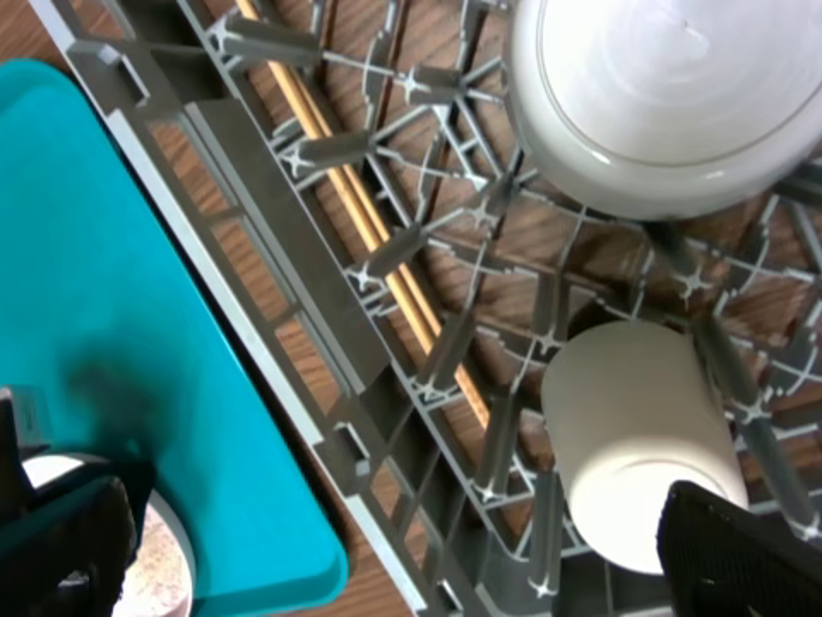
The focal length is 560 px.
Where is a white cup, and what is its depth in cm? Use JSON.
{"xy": [634, 419], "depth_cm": 18.9}
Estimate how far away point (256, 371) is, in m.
0.363
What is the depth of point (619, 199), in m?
0.186
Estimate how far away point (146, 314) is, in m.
0.376
